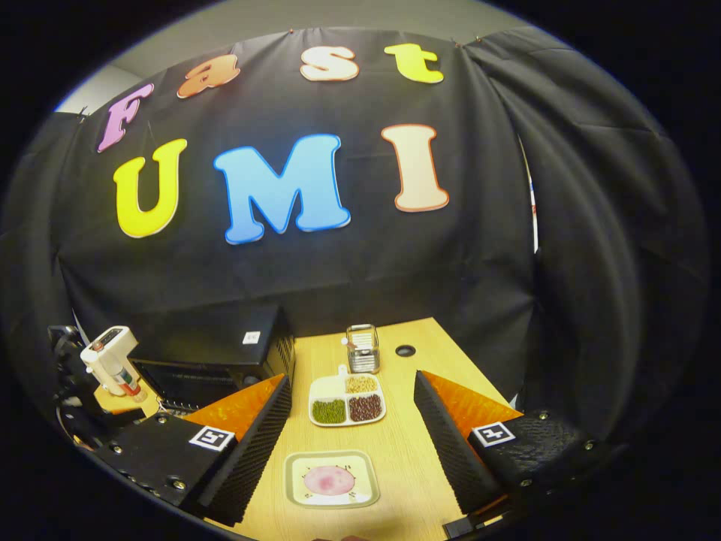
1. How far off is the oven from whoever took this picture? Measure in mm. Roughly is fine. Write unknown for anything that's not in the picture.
367 mm from the camera.
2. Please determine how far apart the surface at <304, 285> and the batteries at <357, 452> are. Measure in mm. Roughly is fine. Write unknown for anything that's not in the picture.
unknown
